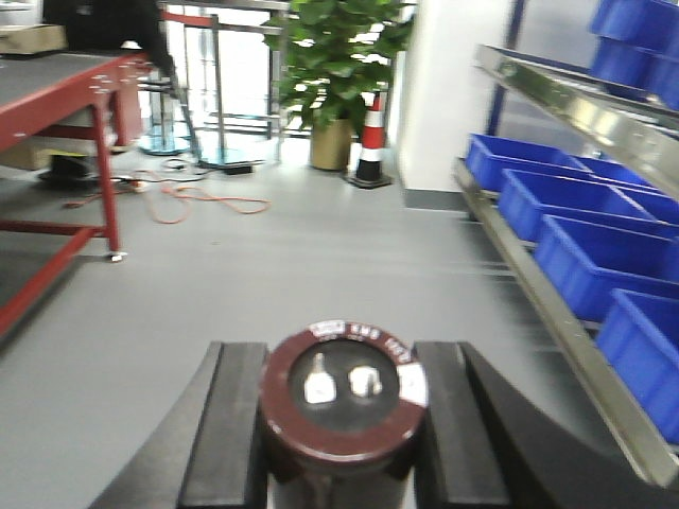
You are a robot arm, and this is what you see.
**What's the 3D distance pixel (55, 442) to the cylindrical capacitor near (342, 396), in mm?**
1559 mm.

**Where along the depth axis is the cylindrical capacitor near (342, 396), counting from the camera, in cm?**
9.8 cm.

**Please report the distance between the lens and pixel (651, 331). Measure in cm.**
115.9 cm.

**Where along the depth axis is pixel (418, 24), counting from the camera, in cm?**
265.4 cm.

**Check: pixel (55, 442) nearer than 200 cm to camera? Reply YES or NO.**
YES.

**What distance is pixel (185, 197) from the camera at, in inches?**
104.0 in.

